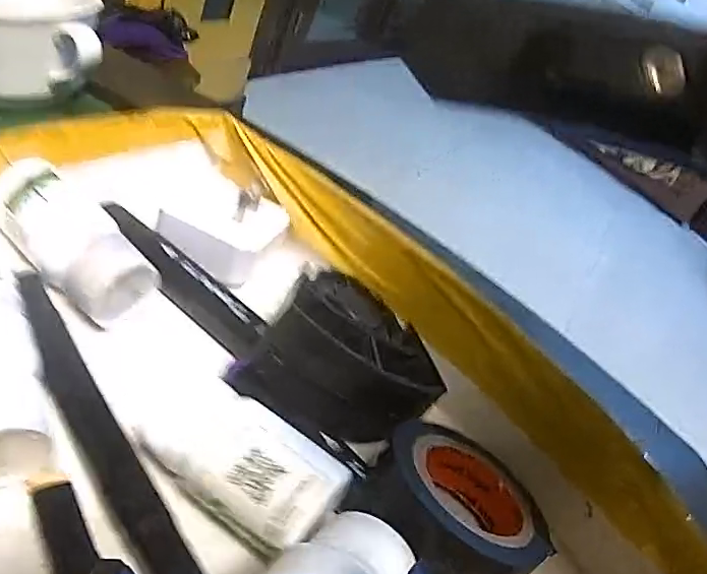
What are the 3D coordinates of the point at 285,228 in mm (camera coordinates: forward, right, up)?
(272, -29, 26)

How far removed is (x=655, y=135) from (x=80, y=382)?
0.173 metres

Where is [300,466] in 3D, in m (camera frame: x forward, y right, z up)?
(0.163, -0.014, -0.048)

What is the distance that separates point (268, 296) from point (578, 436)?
0.134 m

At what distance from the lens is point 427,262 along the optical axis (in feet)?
0.785

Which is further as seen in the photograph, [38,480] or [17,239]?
[17,239]

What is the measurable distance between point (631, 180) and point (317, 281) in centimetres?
381.5

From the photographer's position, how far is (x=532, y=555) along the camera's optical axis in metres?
0.167

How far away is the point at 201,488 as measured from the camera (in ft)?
0.519

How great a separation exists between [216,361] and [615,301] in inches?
92.74

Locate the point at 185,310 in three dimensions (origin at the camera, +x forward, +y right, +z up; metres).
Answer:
(0.236, -0.064, -0.008)

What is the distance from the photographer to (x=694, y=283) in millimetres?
2918

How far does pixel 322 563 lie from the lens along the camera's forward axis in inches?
5.36

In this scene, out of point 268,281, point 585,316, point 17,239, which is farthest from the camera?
point 585,316

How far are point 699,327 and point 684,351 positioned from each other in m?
0.365

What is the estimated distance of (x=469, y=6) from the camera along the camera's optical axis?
87mm

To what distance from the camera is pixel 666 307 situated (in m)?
2.523

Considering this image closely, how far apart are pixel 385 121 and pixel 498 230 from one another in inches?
30.28

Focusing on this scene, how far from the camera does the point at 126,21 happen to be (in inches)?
46.64

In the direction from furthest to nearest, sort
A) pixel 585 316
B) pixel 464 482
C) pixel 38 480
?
pixel 585 316 → pixel 464 482 → pixel 38 480

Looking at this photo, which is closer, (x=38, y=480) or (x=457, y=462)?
(x=38, y=480)

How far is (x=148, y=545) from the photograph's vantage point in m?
0.149

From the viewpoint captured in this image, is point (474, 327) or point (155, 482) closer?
point (155, 482)
